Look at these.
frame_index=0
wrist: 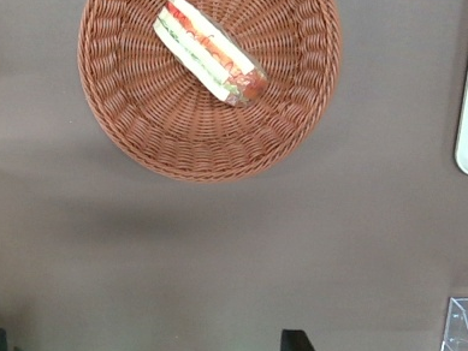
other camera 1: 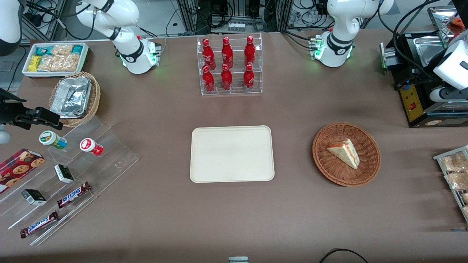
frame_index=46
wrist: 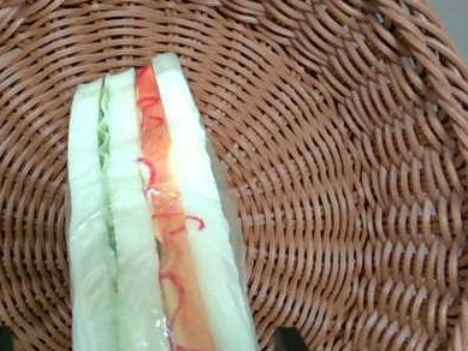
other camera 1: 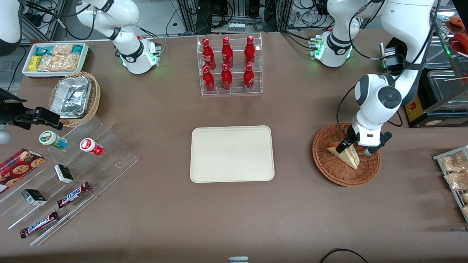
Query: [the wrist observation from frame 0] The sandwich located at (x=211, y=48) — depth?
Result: 478 millimeters
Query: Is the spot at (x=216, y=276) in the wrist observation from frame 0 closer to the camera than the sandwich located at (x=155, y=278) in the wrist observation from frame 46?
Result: no
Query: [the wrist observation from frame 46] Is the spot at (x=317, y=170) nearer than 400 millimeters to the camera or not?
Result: yes
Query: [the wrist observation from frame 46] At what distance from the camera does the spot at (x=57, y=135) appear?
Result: 209 millimeters
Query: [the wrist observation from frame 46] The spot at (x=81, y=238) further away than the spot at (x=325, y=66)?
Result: no
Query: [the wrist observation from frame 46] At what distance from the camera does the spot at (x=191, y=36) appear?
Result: 216 millimeters
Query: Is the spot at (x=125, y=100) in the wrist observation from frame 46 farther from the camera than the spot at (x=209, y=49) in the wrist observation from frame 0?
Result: no
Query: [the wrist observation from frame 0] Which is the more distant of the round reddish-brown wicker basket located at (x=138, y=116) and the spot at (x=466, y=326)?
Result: the spot at (x=466, y=326)
